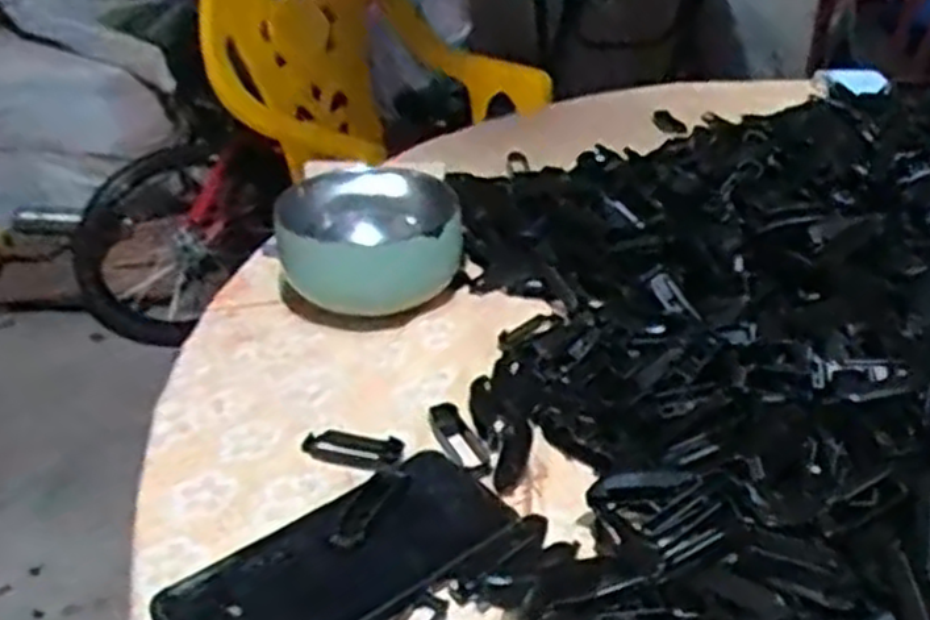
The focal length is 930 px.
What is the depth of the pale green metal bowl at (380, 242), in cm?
64.8
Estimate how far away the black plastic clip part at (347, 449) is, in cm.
51.2
